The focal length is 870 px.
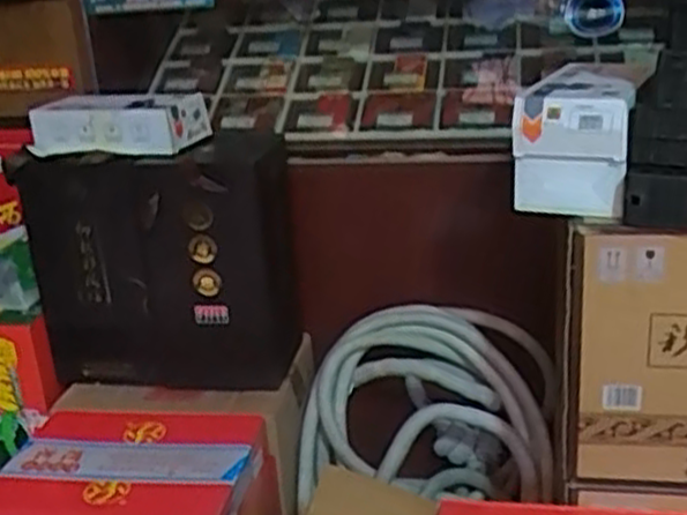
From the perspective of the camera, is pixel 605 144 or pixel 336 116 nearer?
pixel 605 144

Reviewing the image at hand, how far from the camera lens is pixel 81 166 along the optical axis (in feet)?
3.925

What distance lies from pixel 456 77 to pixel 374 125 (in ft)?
0.498

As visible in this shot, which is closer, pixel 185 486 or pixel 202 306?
pixel 185 486

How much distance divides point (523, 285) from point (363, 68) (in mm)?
430

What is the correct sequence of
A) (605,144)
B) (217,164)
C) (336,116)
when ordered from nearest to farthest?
(605,144) < (217,164) < (336,116)

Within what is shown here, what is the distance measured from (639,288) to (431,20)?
0.686 metres

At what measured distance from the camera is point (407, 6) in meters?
1.467

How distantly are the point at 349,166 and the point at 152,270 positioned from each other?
33.4 cm

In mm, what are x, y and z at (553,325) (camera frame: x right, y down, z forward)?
(321, 103, 1332)

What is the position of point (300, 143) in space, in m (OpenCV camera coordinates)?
(-0.065, -0.175, 1.345)

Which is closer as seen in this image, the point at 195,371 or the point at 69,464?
the point at 69,464

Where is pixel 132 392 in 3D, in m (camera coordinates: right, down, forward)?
(-0.317, 0.202, 1.322)

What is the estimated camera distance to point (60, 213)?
1.248 metres

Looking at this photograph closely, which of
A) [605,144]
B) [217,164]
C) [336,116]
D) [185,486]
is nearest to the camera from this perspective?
[605,144]

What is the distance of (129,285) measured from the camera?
1267mm

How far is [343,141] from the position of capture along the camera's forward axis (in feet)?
4.375

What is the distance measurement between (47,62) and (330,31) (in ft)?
1.479

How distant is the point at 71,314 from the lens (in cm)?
131.9

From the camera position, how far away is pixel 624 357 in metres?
0.950

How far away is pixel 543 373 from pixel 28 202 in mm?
810

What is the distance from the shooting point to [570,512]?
39.22 inches

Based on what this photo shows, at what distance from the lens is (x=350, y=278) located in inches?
55.20
